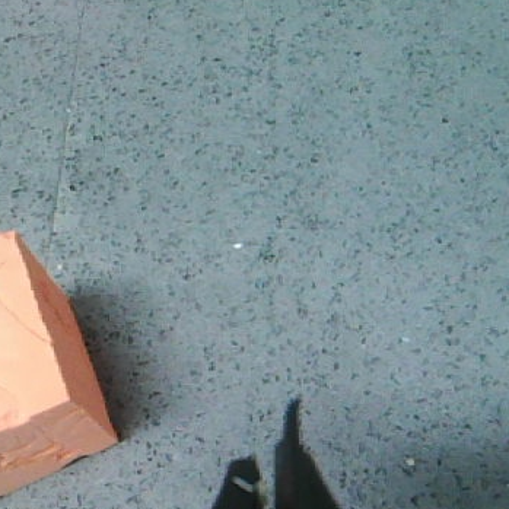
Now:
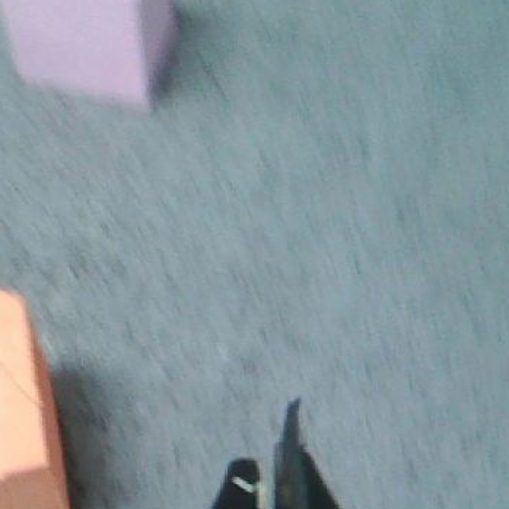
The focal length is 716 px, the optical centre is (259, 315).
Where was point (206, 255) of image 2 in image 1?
[204, 145]
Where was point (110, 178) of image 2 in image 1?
[91, 80]
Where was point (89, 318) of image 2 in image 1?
[98, 234]
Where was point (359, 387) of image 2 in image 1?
[384, 255]
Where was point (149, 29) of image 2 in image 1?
out of view
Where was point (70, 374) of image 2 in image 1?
[88, 294]
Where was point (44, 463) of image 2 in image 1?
[67, 398]
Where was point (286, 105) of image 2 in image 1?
out of view
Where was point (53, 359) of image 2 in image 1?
[68, 283]
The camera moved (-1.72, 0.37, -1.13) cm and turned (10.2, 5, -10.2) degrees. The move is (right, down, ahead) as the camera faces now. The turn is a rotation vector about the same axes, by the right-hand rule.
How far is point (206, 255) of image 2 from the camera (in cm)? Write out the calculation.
In image 1: (204, 145)
Lens distortion: small
With the camera's turn undone = (204, 145) rotated by (-10.2, -5, 10.2) degrees = (162, 262)
Disparity in x = 162 - 206 = -44 px
Pixels from centre = 162 - 259 = -97 px
Depth = (focal length * move right - pixels from centre * move ahead) / disparity = (716 * (-1.72) - (-97) * (-1.13)) / (-44) = (-1231.52 - 109.61) / (-44) = -1341.13 / (-44) = 30.5 cm
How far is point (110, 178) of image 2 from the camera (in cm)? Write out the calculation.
In image 1: (91, 80)
Lens distortion: small
With the camera's turn undone = (91, 80) rotated by (-10.2, -5, 10.2) degrees = (65, 180)
Disparity in x = 65 - 110 = -45 px
Pixels from centre = 65 - 259 = -194 px
Depth = (focal length * move right - pixels from centre * move ahead) / disparity = (716 * (-1.72) - (-194) * (-1.13)) / (-45) = (-1231.52 - 219.22) / (-45) = -1450.74 / (-45) = 32.2 cm
